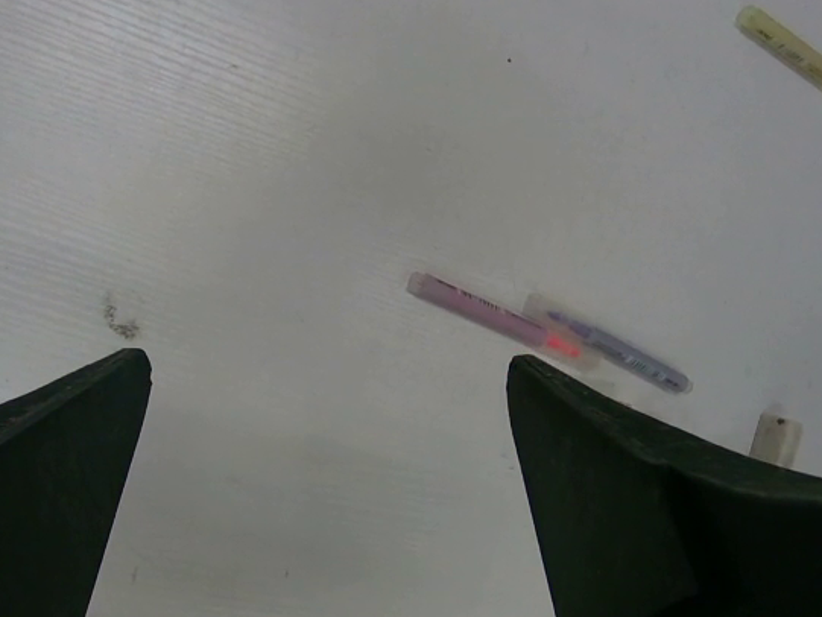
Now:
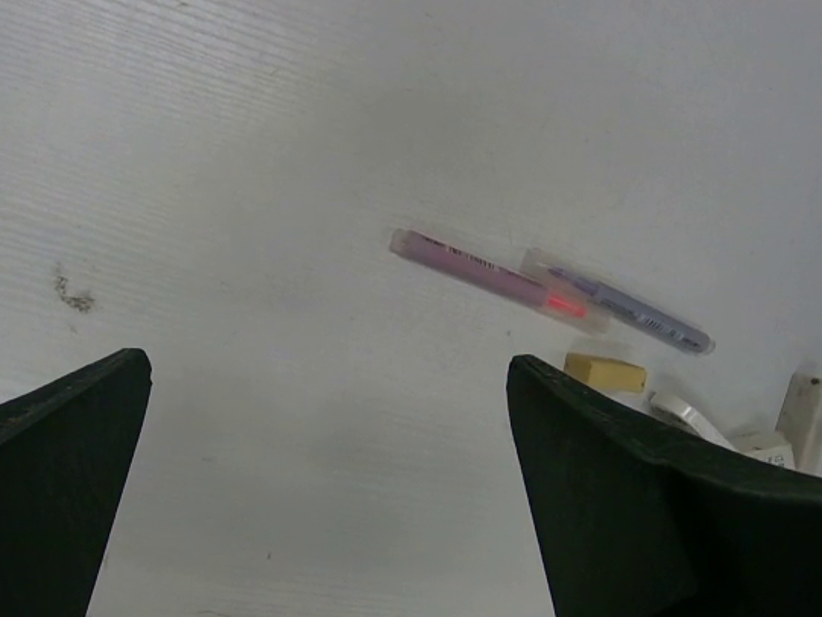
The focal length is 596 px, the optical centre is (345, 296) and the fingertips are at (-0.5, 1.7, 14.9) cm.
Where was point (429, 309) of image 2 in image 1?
[440, 346]
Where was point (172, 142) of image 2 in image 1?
[218, 187]
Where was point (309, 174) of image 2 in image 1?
[338, 219]
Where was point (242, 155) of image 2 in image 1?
[280, 201]
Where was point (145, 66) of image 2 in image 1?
[197, 119]
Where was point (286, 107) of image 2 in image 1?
[320, 159]
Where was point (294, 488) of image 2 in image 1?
[311, 510]
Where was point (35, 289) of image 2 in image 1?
[86, 316]
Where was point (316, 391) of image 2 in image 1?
[336, 419]
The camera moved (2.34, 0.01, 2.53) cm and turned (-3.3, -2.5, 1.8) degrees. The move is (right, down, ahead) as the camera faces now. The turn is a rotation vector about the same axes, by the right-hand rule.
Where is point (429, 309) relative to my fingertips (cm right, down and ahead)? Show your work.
In image 1: (440, 346)
Lens distortion: small
Without the rotation = (440, 346) rotated by (3.3, 2.5, -1.8) degrees = (468, 308)
Parallax in x = 468 - 429 = 39 px
Pixels from centre = 468 - 345 = 123 px
Depth = (focal length · move right - pixels from centre · move ahead) / parallax = (596 · 2.34 - 123 · 2.53) / 39 = (1394.64 - 311.19) / 39 = 1083.45 / 39 = 27.8 cm
Right of the camera = (x - centre x) · depth / focal length = (429 - 345) · 27.8 / 596 = 3.9 cm
Down from the camera = (y - centre y) · depth / focal length = (309 - 296) · 27.8 / 596 = 0.6 cm
From the fingertips = (right, down, depth) - fingertips = (3.9, 0.6, 27.8) - (-0.5, 1.7, 14.9) = (4.4, -1.1, 12.9) cm
Is that point where the fingertips would close? no
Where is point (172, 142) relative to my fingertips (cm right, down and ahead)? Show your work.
In image 1: (218, 187)
Lens distortion: small
Without the rotation = (218, 187) rotated by (3.3, 2.5, -1.8) degrees = (240, 156)
Parallax in x = 240 - 172 = 68 px
Pixels from centre = 240 - 345 = -105 px
Depth = (focal length · move right - pixels from centre · move ahead) / parallax = (596 · 2.34 - (-105) · 2.53) / 68 = (1394.64 - (-265.65)) / 68 = 1660.29 / 68 = 24.4 cm
Right of the camera = (x - centre x) · depth / focal length = (172 - 345) · 24.4 / 596 = -7.1 cm
Down from the camera = (y - centre y) · depth / focal length = (142 - 296) · 24.4 / 596 = -6.3 cm
From the fingertips = (right, down, depth) - fingertips = (-7.1, -6.3, 24.4) - (-0.5, 1.7, 14.9) = (-6.6, -8.0, 9.5) cm
Is that point where the fingertips would close? no
